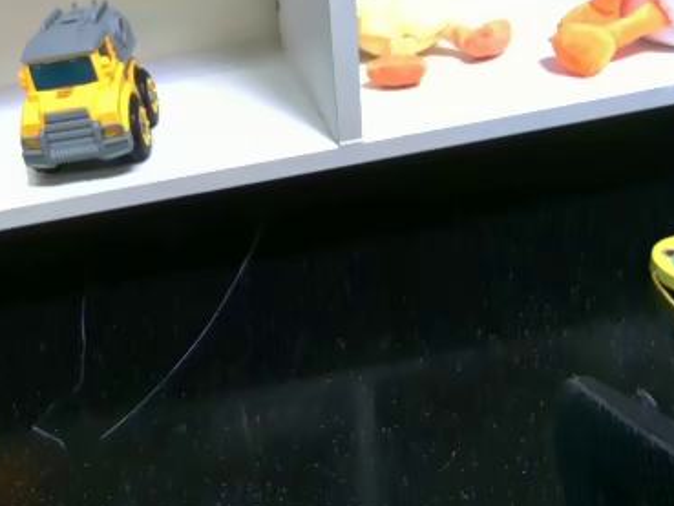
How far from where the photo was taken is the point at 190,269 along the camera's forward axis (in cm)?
38.5

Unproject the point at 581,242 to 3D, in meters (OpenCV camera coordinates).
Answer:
(0.148, -0.007, 0.395)

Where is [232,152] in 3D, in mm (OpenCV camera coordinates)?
(-55, -53, 308)

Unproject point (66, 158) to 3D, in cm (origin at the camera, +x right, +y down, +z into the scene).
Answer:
(-13.0, -4.6, 26.8)

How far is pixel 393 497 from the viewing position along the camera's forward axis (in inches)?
10.09

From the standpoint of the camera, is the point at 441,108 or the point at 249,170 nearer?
the point at 249,170

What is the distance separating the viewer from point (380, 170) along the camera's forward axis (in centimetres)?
47.8

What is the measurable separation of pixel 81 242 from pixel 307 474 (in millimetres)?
255

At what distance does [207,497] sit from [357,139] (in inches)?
7.26

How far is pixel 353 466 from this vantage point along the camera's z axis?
0.268m

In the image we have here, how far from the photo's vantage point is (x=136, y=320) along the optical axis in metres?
0.346

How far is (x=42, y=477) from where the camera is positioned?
0.849ft

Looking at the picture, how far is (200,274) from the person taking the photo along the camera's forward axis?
0.380 meters

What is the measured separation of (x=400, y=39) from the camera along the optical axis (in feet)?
1.150

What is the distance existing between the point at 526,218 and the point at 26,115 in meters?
0.316

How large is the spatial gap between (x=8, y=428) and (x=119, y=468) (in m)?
0.070

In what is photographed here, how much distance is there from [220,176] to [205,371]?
10.5cm

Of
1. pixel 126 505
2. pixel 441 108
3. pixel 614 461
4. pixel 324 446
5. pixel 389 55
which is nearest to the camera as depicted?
pixel 614 461

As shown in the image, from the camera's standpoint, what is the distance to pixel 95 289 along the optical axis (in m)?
0.372

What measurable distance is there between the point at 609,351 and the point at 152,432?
0.229 meters

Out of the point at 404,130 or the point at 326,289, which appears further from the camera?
the point at 326,289

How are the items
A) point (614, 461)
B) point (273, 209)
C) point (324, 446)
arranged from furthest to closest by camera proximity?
point (273, 209) > point (324, 446) > point (614, 461)

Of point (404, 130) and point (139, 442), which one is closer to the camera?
point (139, 442)
